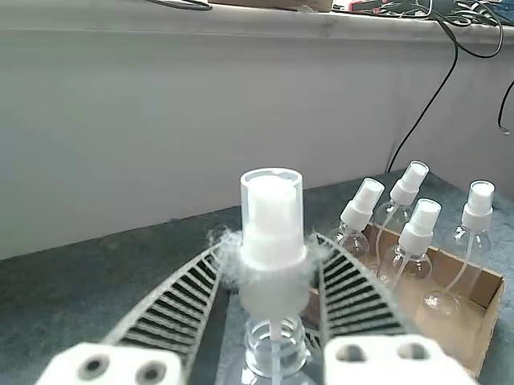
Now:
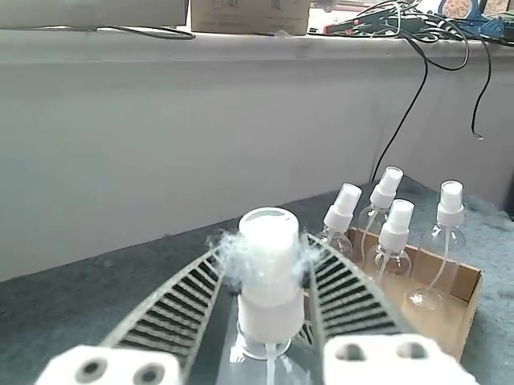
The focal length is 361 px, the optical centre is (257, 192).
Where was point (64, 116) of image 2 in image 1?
[69, 90]
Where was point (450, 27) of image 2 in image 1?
[485, 10]
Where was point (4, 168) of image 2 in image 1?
[6, 142]
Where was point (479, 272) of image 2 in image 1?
[501, 278]
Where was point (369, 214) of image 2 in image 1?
[388, 210]
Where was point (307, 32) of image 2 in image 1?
[331, 9]
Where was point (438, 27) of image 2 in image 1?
[471, 10]
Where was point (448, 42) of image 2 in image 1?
[481, 26]
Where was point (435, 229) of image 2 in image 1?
[459, 231]
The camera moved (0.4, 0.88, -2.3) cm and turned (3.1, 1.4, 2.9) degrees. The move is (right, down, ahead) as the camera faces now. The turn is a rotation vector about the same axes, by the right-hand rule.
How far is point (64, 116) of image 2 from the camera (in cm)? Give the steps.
Same point in image 1: (69, 90)
Lens distortion: small
Without the rotation = (69, 90) rotated by (-3.1, -1.4, -2.9) degrees = (56, 119)
Disparity in x = 56 − 64 = -8 px, too small to triangulate
Estimated depth ≈ 39.7 cm
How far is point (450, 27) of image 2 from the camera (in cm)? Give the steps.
Same point in image 1: (485, 10)
Lens distortion: small
Without the rotation = (485, 10) rotated by (-3.1, -1.4, -2.9) degrees = (459, 26)
Disparity in x = 459 − 450 = 9 px, too small to triangulate
Estimated depth ≈ 70.3 cm
